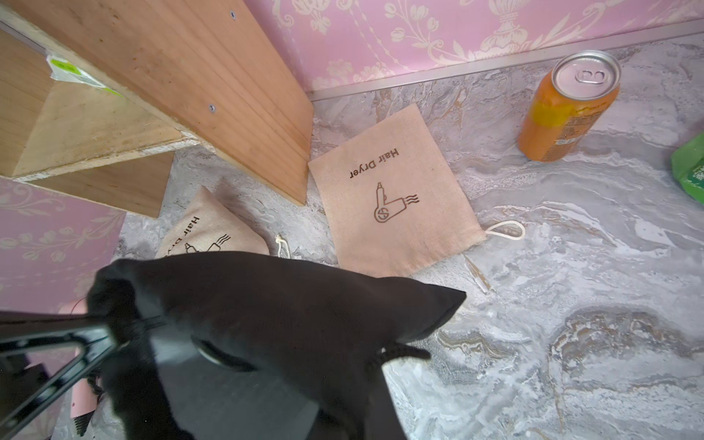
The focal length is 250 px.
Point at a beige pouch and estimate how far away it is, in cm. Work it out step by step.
Pixel: (402, 219)
Edges: (353, 138), (422, 268)
Span in the image = √((422 - 353)² + (268 - 138)²) = 147 px
Real span ≈ 23.9 cm
Distance = focal length · real span / span in the image = 250 · 23.9 / 147 = 40.6 cm
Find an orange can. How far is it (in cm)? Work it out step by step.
Pixel: (578, 90)
Edges: (541, 81), (592, 125)
Span in the image = √((592 - 541)² + (125 - 81)²) = 67 px
Real span ≈ 6.6 cm
Distance = focal length · real span / span in the image = 250 · 6.6 / 67 = 24.6 cm
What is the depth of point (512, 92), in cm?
37.7
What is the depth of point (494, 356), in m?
0.297
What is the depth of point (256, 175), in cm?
32.9
